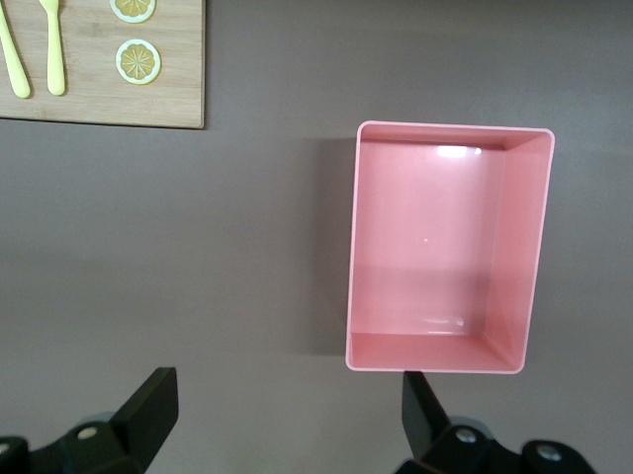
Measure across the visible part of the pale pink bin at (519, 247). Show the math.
Real span ≈ 25.0 cm
Opposite edges: (351, 245), (539, 254)
Span in the image = √((539 - 351)² + (254 - 245)²) = 188 px
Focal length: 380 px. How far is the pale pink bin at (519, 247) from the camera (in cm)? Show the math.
Distance from the camera = focal length · real span / span in the image = 380 · 25.0 / 188 = 50.5 cm
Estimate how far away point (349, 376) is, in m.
0.612
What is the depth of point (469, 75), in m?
0.536
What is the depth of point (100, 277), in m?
0.579
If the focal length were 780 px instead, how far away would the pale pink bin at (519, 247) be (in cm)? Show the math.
Distance from the camera = focal length · real span / span in the image = 780 · 25.0 / 188 = 103.7 cm
